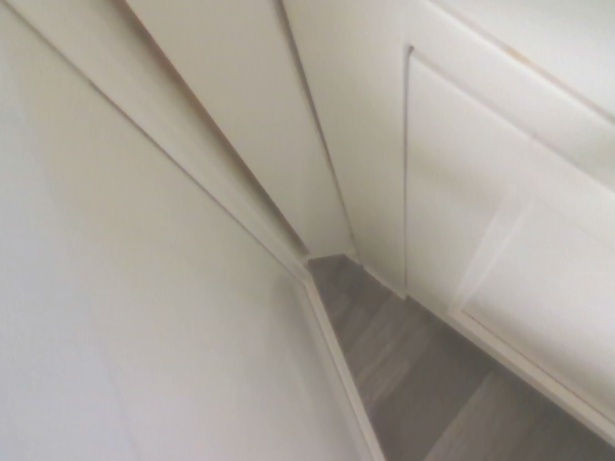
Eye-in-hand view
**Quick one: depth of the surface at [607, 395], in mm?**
610 mm

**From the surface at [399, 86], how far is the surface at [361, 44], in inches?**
0.8 in

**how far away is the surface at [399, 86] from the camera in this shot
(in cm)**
29.1 cm

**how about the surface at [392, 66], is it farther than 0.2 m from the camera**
Yes

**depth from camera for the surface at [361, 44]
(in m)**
0.281 m

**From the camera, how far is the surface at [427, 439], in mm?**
873 mm

